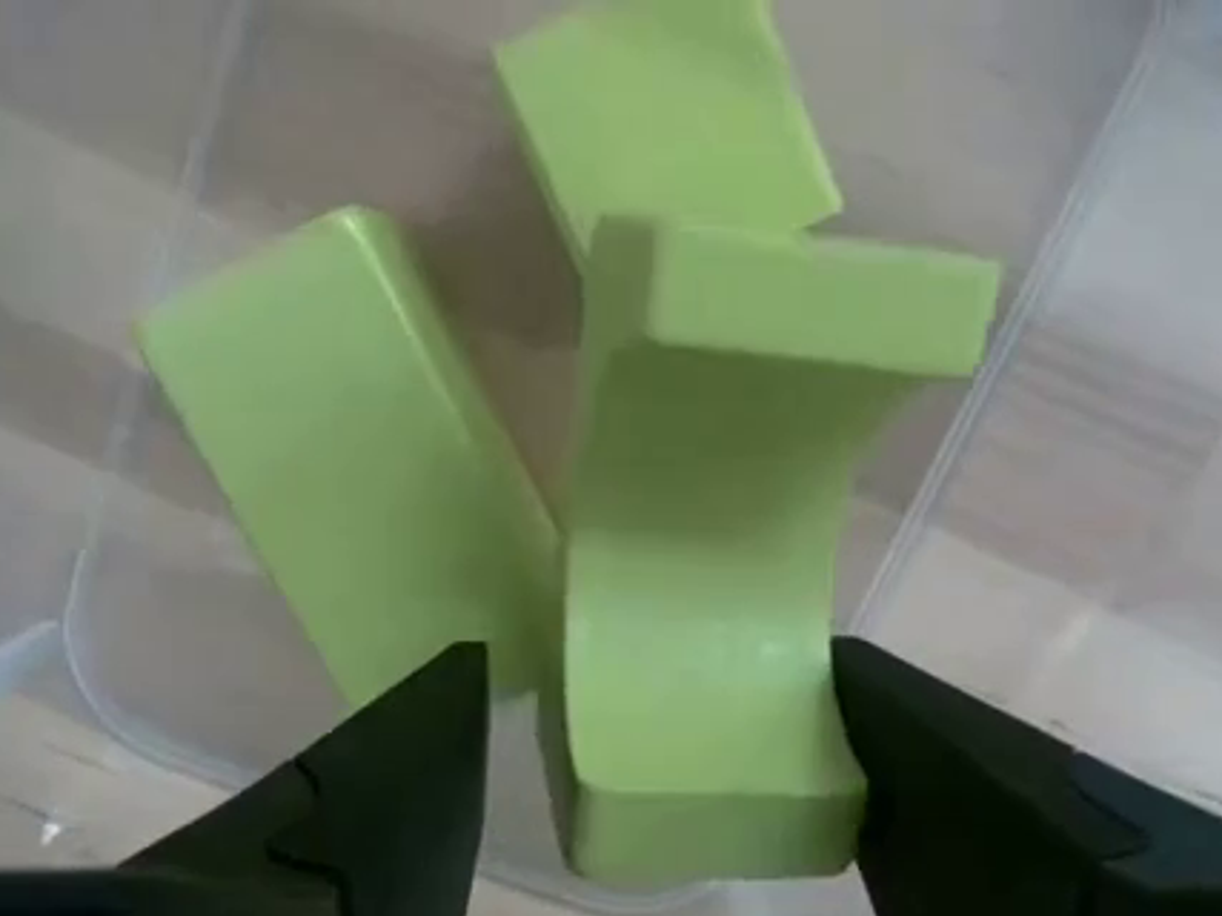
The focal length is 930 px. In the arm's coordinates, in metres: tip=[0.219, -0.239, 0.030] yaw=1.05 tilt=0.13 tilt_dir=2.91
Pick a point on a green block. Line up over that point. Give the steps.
Green block: at (711, 576)
Where the gripper would land: (668, 676)
Offset right in the picture ≈ 0.004 m
Offset up in the picture ≈ 0.016 m
Picture right, in the arm's axes = (cos(yaw), sin(yaw)) = (cos(1.05), sin(1.05)) = (0.498, 0.867)
Picture up, in the arm's axes = (-sin(yaw), cos(yaw)) = (-0.867, 0.498)
Move = offset right × picture right + offset up × picture up = 0.004 × (0.498, 0.867) + 0.016 × (-0.867, 0.498) = (-0.012, 0.011) m
Target = tip + move = (0.219, -0.239) + (-0.012, 0.011) = (0.207, -0.228) m
Length of the move = √((-0.012)² + 0.011²) = 0.016 m
Lined up to begin with (within 0.02 m)? 0.016 < 0.02, so yes
